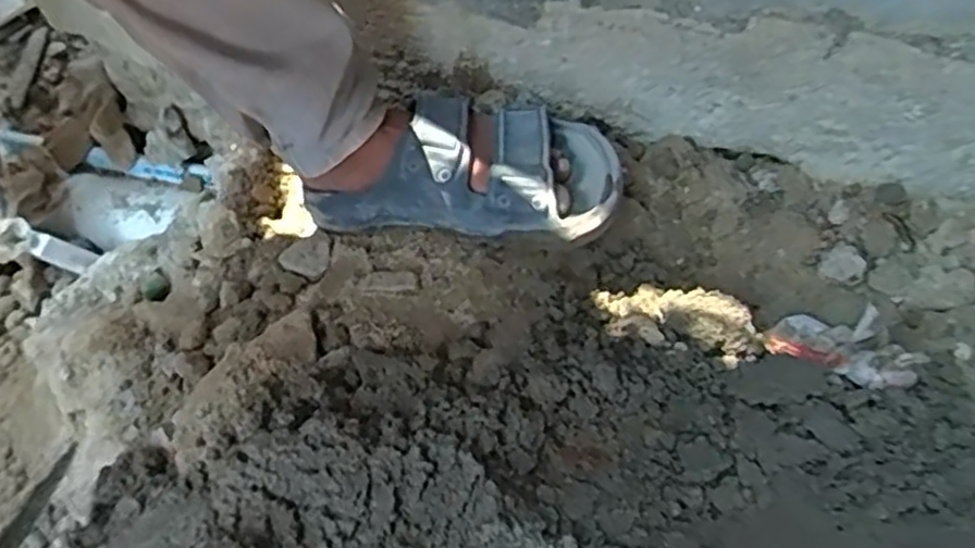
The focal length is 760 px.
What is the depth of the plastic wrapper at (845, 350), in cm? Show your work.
Edge pixels: (771, 327), (917, 382)
True size ≈ 11.1 cm
Size in pixels = √((917 − 771)² + (382 − 327)²) = 156 px
Distance = focal length × true size ÷ size in pixels = 760 × 11.1 ÷ 156 = 54.1 cm
